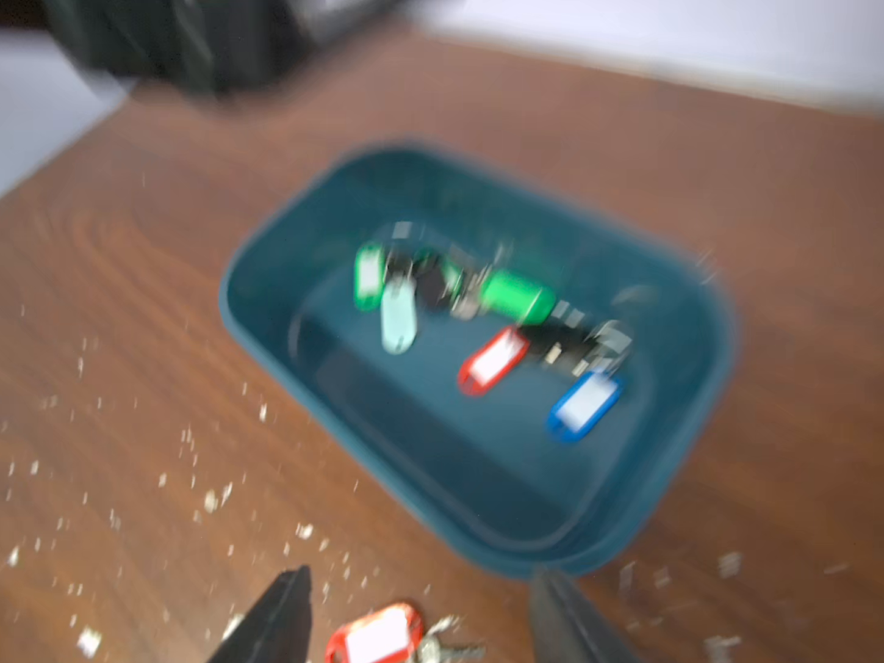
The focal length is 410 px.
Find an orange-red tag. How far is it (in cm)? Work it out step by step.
Pixel: (373, 640)
Edges: (324, 662), (423, 623)
Apparent size = sqrt((423 - 324)^2 + (662 - 623)^2) = 106 px
Actual size ≈ 5.1 cm
Depth = focal length * actual size / apparent size = 410 * 5.1 / 106 = 19.7 cm
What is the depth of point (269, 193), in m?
0.396
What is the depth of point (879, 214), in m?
0.270
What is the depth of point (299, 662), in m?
0.092
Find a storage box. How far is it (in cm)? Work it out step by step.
Pixel: (465, 495)
Edges: (281, 211), (674, 476)
Apparent size = sqrt((674 - 281)^2 + (476 - 211)^2) = 474 px
Actual size ≈ 24.8 cm
Depth = focal length * actual size / apparent size = 410 * 24.8 / 474 = 21.5 cm
